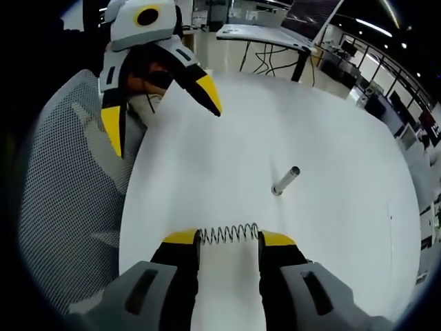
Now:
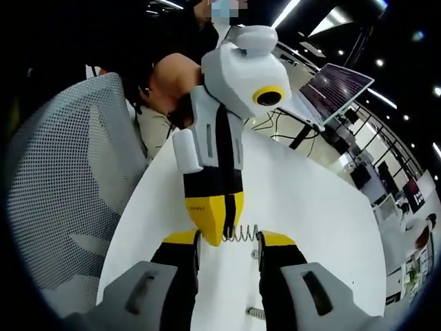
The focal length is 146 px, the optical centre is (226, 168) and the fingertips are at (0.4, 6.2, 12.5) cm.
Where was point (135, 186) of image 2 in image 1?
[134, 161]
